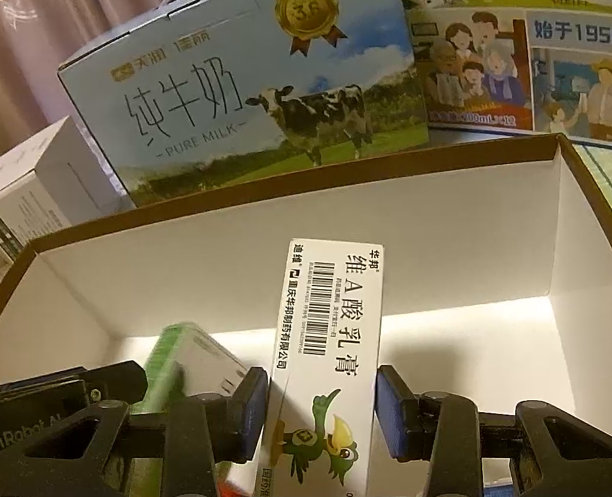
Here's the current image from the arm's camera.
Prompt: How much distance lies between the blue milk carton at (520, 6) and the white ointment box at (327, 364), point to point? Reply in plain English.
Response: 32.6 centimeters or so.

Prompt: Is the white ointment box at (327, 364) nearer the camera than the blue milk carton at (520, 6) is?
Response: Yep.

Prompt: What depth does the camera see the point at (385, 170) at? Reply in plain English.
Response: That's 21.1 centimeters.

